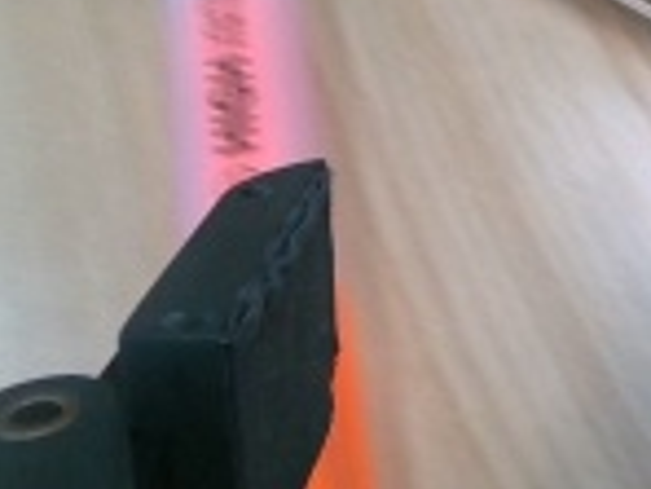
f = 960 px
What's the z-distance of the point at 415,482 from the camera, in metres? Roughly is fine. The depth is 0.14 m.
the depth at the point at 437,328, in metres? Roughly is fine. Looks like 0.15 m.
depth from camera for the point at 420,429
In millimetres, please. Roughly 142 mm from the viewpoint.
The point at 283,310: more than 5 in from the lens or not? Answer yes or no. no
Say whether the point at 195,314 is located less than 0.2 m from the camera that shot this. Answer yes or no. yes
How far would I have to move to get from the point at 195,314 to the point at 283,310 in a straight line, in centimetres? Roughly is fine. My estimate is 1 cm.
